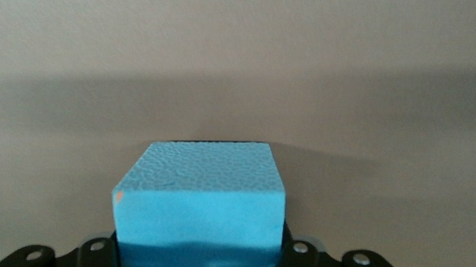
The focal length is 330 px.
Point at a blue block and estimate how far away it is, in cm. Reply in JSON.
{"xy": [200, 205], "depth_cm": 10.7}
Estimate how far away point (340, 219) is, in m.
0.169
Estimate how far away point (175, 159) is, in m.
0.135
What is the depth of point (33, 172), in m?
0.184
